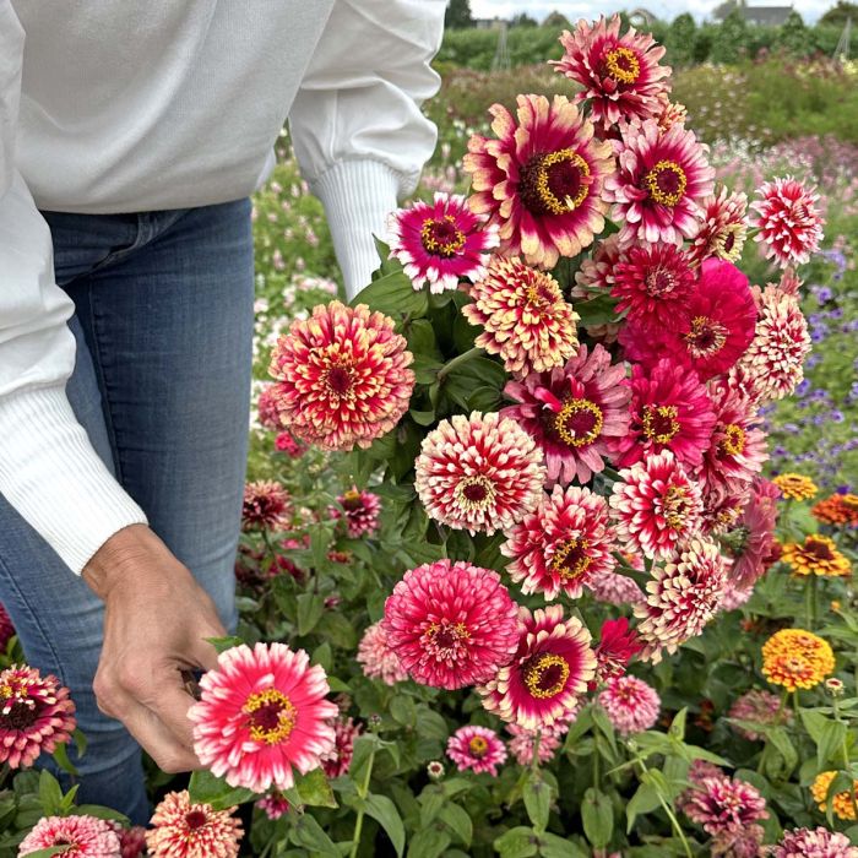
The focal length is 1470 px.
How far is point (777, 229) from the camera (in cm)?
99.7
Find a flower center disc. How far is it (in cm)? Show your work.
Pixel: (554, 183)
Edges: (521, 196), (588, 168)
Size in pixels = √((588 − 521)² + (196 − 168)²) = 73 px
Real size ≈ 4.3 cm
Depth = focal length × real size / size in pixels = 1470 × 4.3 / 73 = 86.6 cm
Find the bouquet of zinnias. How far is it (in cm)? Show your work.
Pixel: (557, 397)
Edges: (483, 704), (661, 48)
Size in pixels = √((661 − 483)² + (704 − 48)²) = 680 px
Real size ≈ 41.8 cm
Depth = focal length × real size / size in pixels = 1470 × 41.8 / 680 = 90.4 cm
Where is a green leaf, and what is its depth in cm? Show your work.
Pixel: (217, 791)
Edges: (188, 785), (251, 801)
Size in pixels = √((251 − 188)² + (801 − 785)²) = 65 px
Real size ≈ 4.0 cm
Depth = focal length × real size / size in pixels = 1470 × 4.0 / 65 = 90.5 cm
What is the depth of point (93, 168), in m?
1.105
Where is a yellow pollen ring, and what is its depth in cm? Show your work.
Pixel: (549, 193)
Edges: (558, 213), (565, 148)
Size in pixels = √((565 − 558)² + (213 − 148)²) = 65 px
Real size ≈ 3.8 cm
Depth = focal length × real size / size in pixels = 1470 × 3.8 / 65 = 85.9 cm
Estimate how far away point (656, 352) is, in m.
0.916
